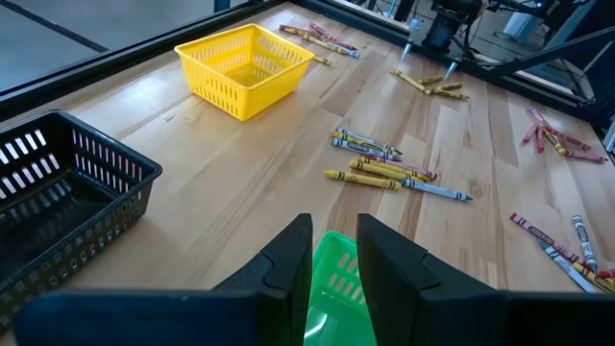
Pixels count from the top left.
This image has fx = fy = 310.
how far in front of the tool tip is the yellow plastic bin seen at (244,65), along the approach Roughly 40.0 centimetres ahead of the tips.
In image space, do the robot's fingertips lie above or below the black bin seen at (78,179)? In the image, the robot's fingertips are below the black bin seen at (78,179).
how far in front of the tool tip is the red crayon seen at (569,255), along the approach Roughly 19.9 centimetres ahead of the tips.
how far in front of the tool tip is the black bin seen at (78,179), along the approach Roughly 15.5 centimetres ahead of the tips.
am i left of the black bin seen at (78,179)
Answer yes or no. No
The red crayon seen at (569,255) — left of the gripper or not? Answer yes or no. No
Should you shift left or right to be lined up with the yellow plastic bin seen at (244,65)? It's left for the yellow plastic bin seen at (244,65).
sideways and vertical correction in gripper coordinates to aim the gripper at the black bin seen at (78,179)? To center the black bin seen at (78,179) on the tool axis, the gripper moves 21.3 centimetres left and 4.0 centimetres down.
